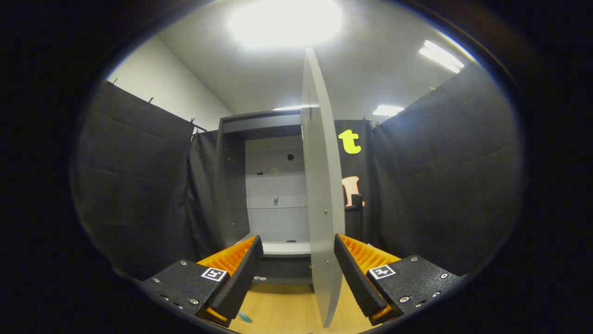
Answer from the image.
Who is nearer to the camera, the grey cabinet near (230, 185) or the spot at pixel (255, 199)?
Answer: The closer one is the grey cabinet near (230, 185).
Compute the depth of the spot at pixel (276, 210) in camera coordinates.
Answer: About 30.2 in.
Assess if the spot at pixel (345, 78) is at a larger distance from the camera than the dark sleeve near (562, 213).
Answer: I don't see a dark sleeve.
